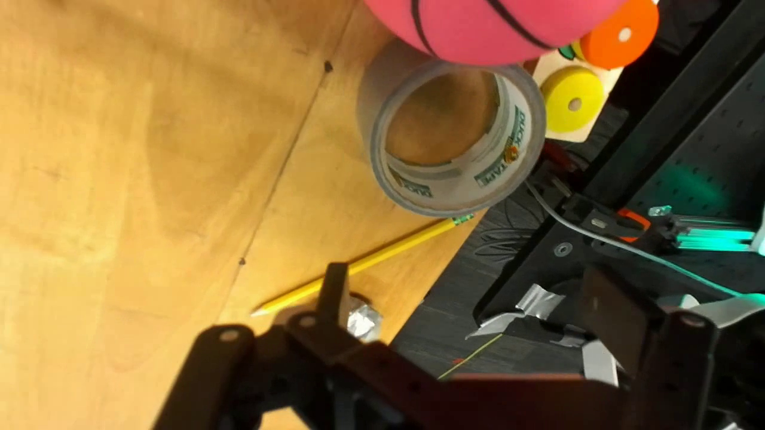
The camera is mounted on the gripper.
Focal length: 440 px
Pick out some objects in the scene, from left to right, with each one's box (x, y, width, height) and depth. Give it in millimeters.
yellow pencil: [250, 214, 223, 103], 322 mm
gray duct tape roll: [357, 39, 189, 178], 252 mm
wooden toy with discs: [525, 0, 134, 142], 242 mm

